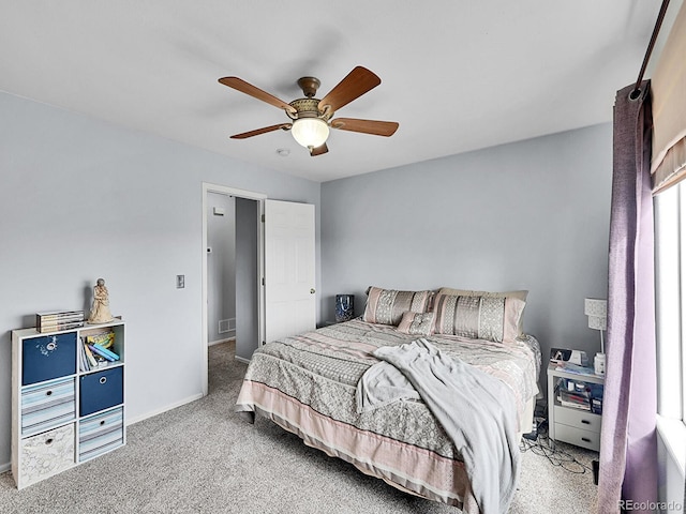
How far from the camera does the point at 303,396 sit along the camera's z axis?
2240 mm

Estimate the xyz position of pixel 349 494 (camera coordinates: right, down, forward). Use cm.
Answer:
(4, 140, 192)

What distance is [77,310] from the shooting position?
249 centimetres

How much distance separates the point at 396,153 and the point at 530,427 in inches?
109

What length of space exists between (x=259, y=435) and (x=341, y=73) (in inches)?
105

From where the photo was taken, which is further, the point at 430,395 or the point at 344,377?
the point at 344,377

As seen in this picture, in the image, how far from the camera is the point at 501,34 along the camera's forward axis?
164 centimetres

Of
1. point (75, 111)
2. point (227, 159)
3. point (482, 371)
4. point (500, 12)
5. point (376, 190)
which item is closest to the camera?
point (500, 12)

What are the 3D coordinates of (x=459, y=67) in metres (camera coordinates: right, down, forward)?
(0.69, -1.12, 1.92)

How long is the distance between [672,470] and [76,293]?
11.8ft

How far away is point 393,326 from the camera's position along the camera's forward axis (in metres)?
3.37

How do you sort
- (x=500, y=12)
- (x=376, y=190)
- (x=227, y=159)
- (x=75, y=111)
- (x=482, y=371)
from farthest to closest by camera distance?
1. (x=376, y=190)
2. (x=227, y=159)
3. (x=75, y=111)
4. (x=482, y=371)
5. (x=500, y=12)

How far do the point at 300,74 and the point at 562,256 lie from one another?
267 cm

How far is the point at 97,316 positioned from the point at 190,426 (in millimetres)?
1170

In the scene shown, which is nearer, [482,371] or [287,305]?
[482,371]

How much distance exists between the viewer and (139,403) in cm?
284

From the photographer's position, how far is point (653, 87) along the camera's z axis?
4.50 feet

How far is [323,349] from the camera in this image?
2.56m

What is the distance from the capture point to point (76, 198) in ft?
8.20

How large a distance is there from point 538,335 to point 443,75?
2.43 metres

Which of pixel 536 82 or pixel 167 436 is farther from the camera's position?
pixel 167 436

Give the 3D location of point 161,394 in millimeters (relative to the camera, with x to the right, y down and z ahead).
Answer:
(-1676, 1271, 2998)

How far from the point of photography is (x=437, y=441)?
5.38ft
